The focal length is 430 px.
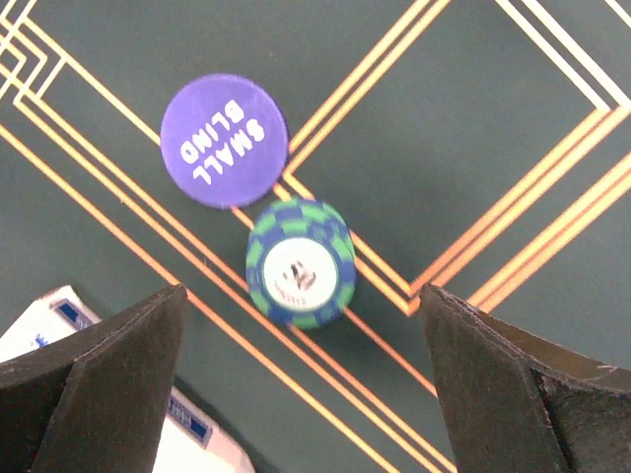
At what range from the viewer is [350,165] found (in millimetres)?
159

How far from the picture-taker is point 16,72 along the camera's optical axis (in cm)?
15.8

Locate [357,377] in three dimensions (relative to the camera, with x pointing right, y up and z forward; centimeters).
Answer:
(1.7, -5.9, 17.7)

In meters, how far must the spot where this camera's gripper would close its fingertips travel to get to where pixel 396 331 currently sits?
0.046

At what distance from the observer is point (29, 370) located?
0.245 feet

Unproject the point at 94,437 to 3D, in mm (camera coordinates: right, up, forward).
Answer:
(-45, -40, 84)

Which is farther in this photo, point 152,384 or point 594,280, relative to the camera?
point 594,280

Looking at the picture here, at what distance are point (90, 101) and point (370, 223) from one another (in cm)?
11.5

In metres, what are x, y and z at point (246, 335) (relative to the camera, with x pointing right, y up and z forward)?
(-0.028, -0.041, 0.176)

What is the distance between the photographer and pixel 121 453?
0.096 meters

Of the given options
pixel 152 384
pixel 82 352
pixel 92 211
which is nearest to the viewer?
pixel 82 352

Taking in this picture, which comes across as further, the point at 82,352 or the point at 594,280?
the point at 594,280

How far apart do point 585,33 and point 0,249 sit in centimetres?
23.6

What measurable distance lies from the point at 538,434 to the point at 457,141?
0.107m

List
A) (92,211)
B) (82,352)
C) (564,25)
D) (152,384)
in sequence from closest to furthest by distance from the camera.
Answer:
(82,352) → (152,384) → (564,25) → (92,211)

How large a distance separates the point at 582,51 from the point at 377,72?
6.9 cm

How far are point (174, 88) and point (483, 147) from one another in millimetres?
114

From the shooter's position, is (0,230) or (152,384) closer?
(152,384)

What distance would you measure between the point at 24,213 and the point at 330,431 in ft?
0.514

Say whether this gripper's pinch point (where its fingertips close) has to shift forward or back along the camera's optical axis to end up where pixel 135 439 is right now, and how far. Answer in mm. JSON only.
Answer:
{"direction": "back", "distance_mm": 44}

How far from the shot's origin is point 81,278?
0.573 ft

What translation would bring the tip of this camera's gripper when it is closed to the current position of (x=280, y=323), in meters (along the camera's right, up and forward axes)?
(-0.009, -0.007, 0.026)

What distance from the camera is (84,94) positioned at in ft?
0.519

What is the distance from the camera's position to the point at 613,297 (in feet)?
0.538

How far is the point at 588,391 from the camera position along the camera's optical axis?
0.206ft

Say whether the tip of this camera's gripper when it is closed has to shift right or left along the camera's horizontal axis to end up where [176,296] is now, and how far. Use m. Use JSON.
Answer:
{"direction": "left", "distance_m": 0.039}

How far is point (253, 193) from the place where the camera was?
160 millimetres
